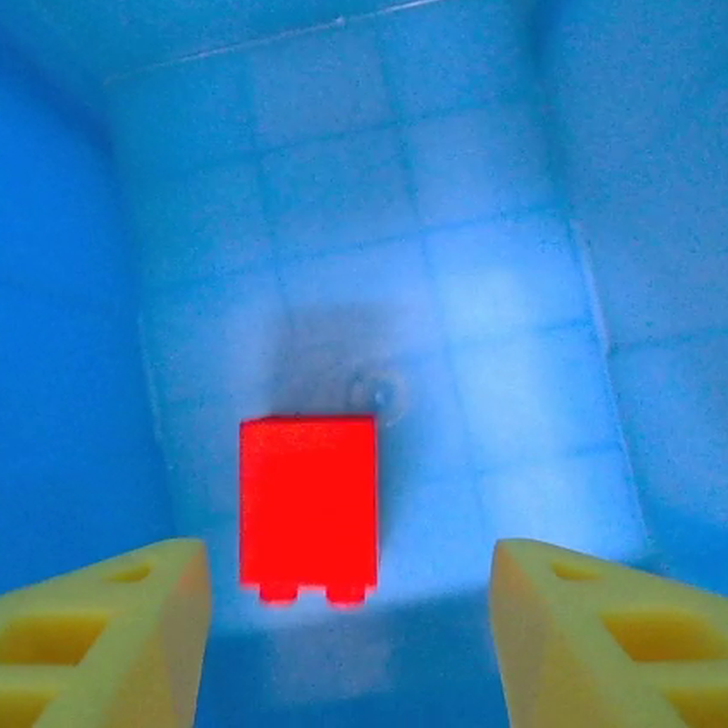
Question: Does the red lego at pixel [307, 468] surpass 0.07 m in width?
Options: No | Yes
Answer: No

